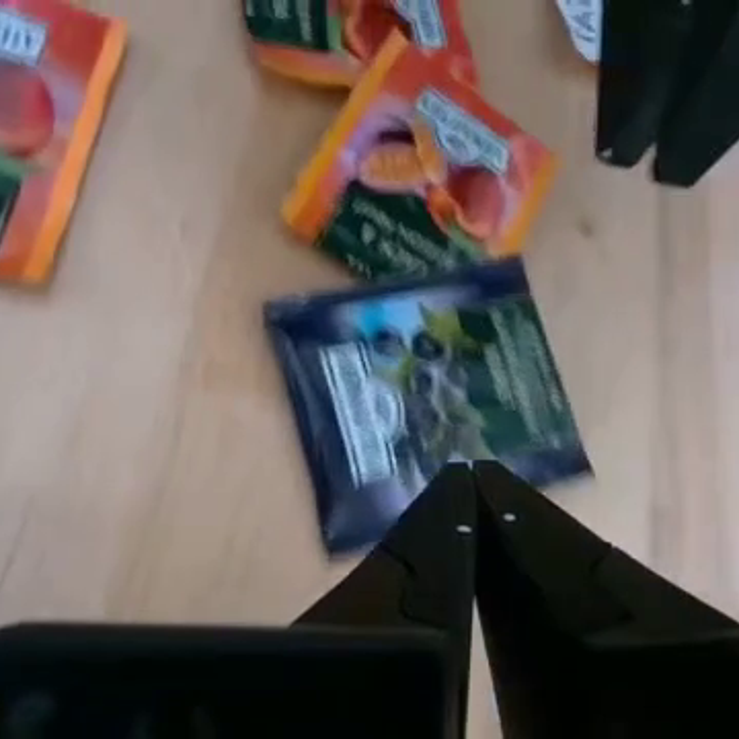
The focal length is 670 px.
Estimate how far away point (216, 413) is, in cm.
15.4
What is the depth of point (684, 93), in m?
0.13
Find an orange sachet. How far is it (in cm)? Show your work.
Position in the image: (425, 177)
Edge pixels: (333, 124), (522, 244)
Size in the image = √((522 − 333)² + (244 − 124)²) = 224 px
Actual size ≈ 6.5 cm
Depth = focal length × actual size ÷ size in the image = 670 × 6.5 ÷ 224 = 19.4 cm
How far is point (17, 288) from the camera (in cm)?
14.4
